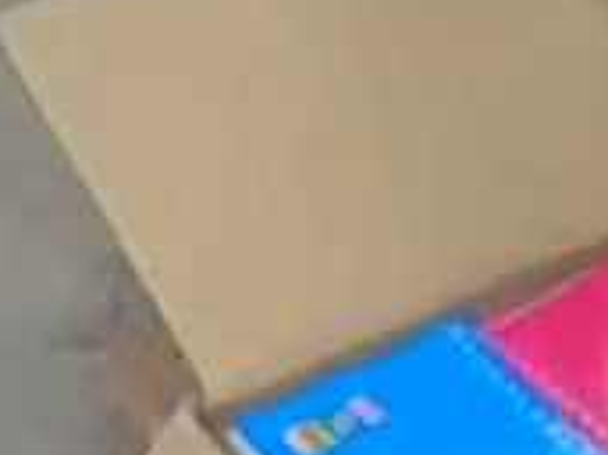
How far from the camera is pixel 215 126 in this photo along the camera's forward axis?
0.666 meters

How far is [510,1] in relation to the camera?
653mm

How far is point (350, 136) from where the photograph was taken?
688 millimetres

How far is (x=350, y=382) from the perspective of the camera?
0.589 m

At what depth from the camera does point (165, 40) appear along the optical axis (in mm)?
634

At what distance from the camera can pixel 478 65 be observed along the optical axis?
676 millimetres

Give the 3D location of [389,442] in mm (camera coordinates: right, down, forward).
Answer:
(24, 59, 579)

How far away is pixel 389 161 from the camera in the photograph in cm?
70.5

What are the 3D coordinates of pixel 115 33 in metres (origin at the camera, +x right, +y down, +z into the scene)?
(-0.056, -0.058, 0.632)

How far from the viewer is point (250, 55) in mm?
639

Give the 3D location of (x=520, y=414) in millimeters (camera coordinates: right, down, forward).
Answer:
(61, 53, 592)

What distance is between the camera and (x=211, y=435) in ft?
1.911
